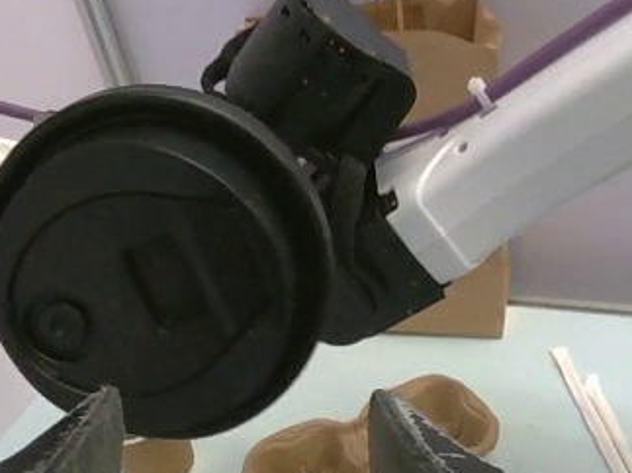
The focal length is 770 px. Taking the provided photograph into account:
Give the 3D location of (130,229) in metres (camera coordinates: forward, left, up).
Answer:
(0.174, 0.043, 0.001)

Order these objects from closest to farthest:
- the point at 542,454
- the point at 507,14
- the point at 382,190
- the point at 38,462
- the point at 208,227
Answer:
the point at 38,462
the point at 208,227
the point at 382,190
the point at 542,454
the point at 507,14

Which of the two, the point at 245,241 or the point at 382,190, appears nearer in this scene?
the point at 245,241

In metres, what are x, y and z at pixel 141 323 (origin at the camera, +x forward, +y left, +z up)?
(0.180, 0.042, -0.021)

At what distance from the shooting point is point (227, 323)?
0.180 meters

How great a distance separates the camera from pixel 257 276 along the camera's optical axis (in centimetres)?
17.7

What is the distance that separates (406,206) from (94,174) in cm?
18.9

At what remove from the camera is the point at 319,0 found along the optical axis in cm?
31.8

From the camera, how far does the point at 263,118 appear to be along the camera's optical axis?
1.049ft

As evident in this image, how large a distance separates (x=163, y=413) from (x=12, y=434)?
26.86 inches

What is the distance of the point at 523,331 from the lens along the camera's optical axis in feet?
2.576

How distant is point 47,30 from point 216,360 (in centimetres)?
76.1

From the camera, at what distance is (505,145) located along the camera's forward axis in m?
0.331

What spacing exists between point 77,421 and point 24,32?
78.2cm

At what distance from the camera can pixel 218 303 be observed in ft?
0.585

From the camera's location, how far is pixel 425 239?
34.4 cm

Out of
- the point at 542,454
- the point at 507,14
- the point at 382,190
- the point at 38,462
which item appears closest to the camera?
the point at 38,462

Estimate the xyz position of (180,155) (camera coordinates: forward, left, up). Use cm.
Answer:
(17.0, 3.0, 1.8)

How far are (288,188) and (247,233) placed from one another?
17 mm

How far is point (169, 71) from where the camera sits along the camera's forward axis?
92.6 centimetres

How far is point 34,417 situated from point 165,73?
431 mm

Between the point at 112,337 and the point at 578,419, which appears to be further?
the point at 578,419

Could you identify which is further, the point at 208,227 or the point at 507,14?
the point at 507,14
